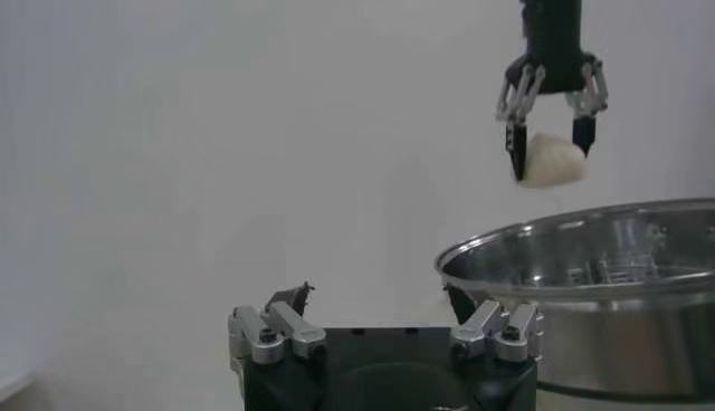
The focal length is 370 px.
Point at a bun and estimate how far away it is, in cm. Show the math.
Location: (553, 160)
Edge pixels: (526, 158), (586, 170)
Size in pixels = √((586 − 526)² + (170 − 158)²) = 61 px
Actual size ≈ 6.4 cm
Distance = focal length × actual size ÷ size in pixels = 370 × 6.4 ÷ 61 = 38.8 cm
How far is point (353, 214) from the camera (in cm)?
63.9
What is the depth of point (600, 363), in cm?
22.2
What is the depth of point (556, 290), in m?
0.228
